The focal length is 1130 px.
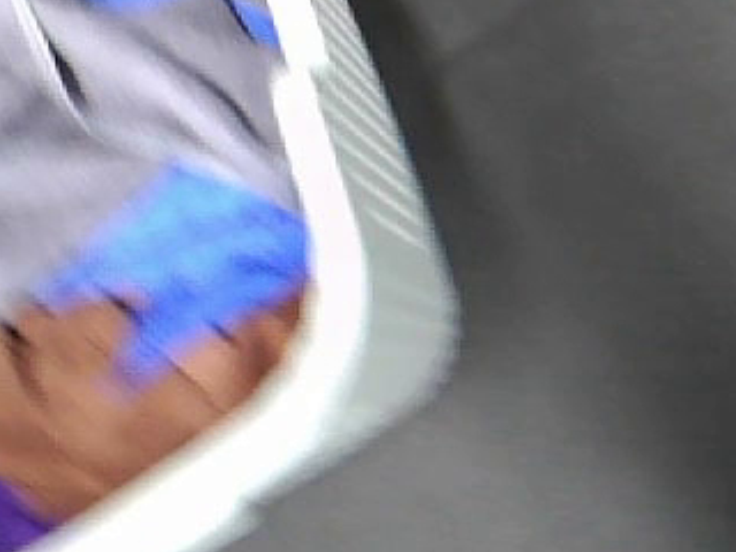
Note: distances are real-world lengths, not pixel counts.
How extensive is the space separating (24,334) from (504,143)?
202mm

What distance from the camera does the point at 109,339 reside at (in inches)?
16.89

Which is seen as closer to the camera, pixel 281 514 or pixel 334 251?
pixel 334 251

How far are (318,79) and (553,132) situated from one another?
0.588ft

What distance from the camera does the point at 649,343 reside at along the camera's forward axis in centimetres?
42.3

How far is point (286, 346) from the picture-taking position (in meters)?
0.405

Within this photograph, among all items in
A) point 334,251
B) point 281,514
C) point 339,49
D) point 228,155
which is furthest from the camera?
point 281,514

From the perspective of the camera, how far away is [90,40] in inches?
15.77

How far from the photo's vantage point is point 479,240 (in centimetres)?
44.5

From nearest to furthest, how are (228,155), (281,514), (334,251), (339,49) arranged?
(334,251), (339,49), (228,155), (281,514)

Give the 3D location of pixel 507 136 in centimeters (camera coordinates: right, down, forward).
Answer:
(5.5, -5.5, 44.4)

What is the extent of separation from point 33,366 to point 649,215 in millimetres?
243

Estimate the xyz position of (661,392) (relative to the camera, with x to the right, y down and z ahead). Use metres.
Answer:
(0.106, 0.042, 0.421)

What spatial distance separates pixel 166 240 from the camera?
1.376ft

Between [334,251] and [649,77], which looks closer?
[334,251]

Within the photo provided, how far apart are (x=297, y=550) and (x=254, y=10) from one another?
21.3cm

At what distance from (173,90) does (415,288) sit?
0.439 ft

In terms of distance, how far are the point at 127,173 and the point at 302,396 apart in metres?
0.186

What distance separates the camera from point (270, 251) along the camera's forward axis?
40.4cm

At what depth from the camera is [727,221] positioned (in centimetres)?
41.7

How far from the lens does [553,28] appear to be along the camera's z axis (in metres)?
0.441

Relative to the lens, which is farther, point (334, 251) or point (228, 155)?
point (228, 155)

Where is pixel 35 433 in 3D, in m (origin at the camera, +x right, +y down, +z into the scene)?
(-0.127, 0.060, 0.438)
